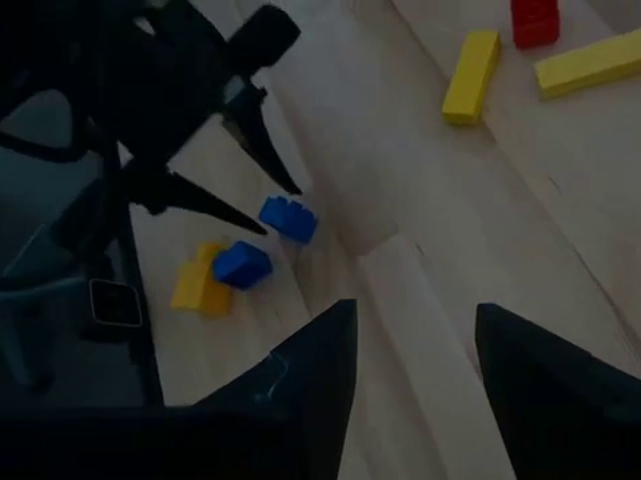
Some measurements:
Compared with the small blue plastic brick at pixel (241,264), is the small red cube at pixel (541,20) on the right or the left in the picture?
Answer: right
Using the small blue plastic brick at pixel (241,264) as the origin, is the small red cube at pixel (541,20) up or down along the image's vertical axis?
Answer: up
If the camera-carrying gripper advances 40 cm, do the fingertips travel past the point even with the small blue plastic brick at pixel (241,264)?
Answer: yes
